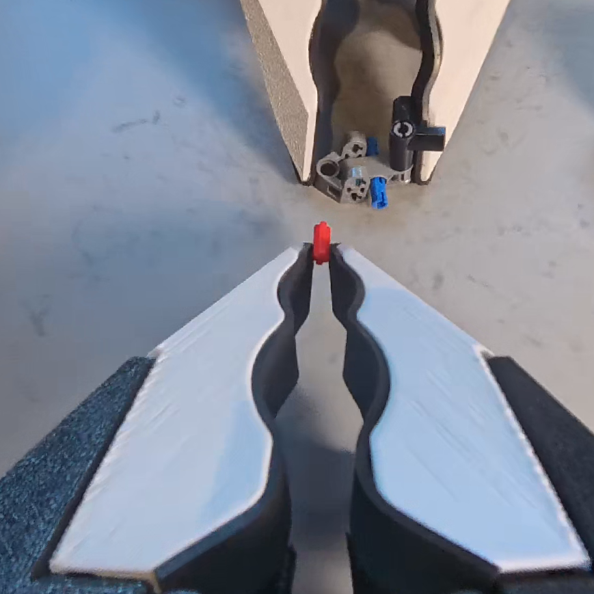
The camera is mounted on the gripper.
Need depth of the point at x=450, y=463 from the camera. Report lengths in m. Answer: 0.074
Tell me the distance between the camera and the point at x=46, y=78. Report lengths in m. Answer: 0.192
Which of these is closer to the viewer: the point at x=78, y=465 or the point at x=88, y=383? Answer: point at x=78, y=465
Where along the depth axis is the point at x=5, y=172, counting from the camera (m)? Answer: 0.179
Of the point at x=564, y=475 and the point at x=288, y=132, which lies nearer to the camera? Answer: point at x=564, y=475
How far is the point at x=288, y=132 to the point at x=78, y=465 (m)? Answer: 0.118
